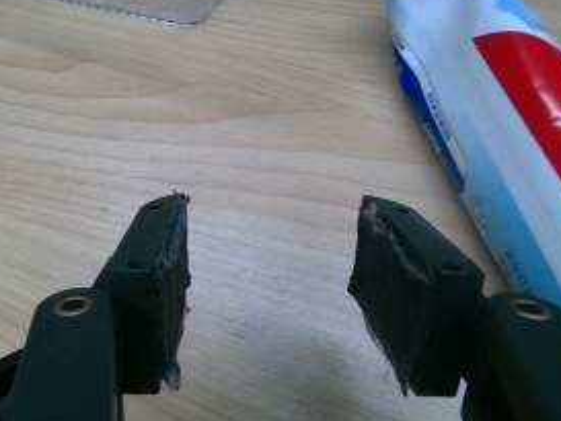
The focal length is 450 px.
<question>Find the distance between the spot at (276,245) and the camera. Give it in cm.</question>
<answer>14.5 cm from the camera.</answer>
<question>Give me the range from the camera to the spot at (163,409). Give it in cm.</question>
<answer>The depth is 11.6 cm.</answer>
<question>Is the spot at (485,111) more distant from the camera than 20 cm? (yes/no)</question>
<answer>No</answer>
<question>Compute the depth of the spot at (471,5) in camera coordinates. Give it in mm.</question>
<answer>Close to 157 mm.</answer>
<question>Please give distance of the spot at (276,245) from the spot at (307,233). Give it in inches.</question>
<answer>It's about 0.4 in.</answer>
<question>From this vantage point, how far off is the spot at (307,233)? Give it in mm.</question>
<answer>Maybe 148 mm.</answer>
